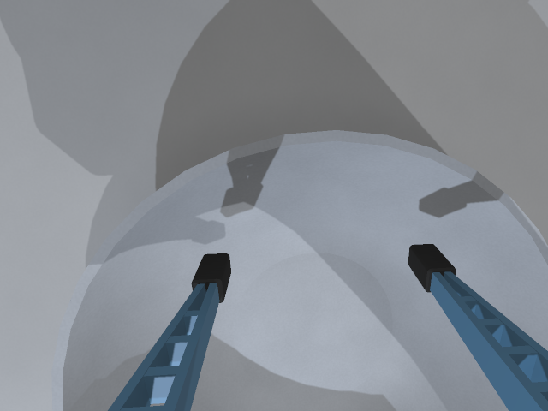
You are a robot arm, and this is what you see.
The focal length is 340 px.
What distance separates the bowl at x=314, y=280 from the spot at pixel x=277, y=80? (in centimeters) ~8 cm.
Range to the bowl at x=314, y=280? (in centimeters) ~15 cm.
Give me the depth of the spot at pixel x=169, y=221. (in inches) ~4 in.
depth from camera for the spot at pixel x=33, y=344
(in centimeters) ~15 cm.
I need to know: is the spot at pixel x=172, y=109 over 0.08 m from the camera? Yes.
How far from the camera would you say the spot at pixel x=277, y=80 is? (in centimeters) ~14 cm.
